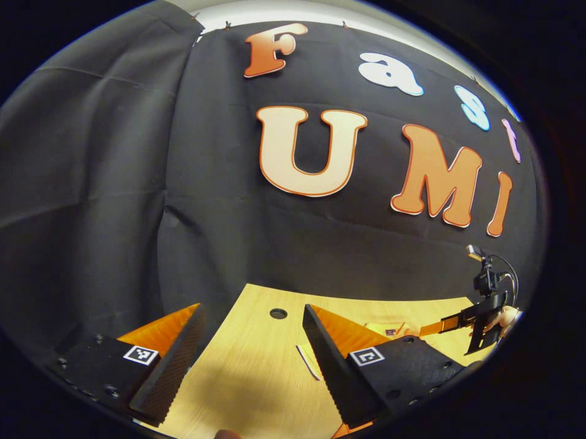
(1) What depth would a depth sensor at the camera report for point (282,285)?
Solution: Close to 71.0 cm.
(2) Looking at this photo, is point (215,357) or point (416,256) farther from where the picture was taken?
Solution: point (416,256)
(3) How far does the camera sit from point (178,297)?
Solution: Its depth is about 60.4 cm.
